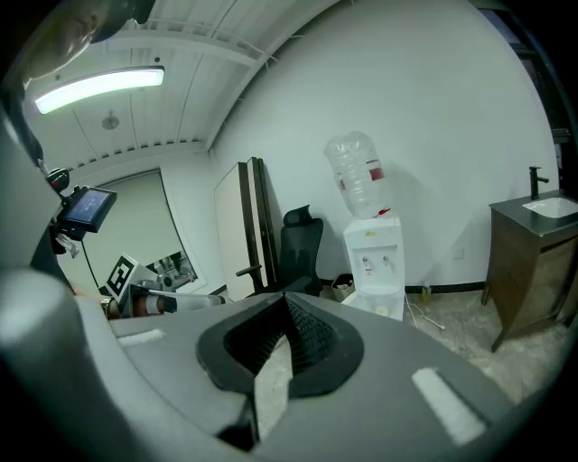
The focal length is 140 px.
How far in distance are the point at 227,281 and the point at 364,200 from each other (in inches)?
79.68

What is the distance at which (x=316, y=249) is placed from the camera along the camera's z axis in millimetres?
1002

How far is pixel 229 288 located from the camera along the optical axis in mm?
1835

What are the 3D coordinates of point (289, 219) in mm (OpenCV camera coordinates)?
(29, -72, 1292)

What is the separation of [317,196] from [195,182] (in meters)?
2.15

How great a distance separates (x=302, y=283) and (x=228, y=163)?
2130 millimetres

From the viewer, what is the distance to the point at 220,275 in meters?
2.23

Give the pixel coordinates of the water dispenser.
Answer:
(371, 254)

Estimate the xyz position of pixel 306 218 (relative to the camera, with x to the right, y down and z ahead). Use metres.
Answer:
(0.172, -0.072, 1.147)

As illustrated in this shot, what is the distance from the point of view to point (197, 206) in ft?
6.88

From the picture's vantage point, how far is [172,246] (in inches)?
73.81

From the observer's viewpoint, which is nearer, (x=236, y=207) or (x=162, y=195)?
(x=236, y=207)

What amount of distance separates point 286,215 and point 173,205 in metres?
1.94

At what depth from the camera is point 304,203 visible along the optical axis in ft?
4.43

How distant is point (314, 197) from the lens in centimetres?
125.3

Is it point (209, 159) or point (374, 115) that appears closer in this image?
point (374, 115)

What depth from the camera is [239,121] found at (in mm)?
1569

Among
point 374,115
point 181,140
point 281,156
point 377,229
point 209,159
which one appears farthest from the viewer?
point 209,159
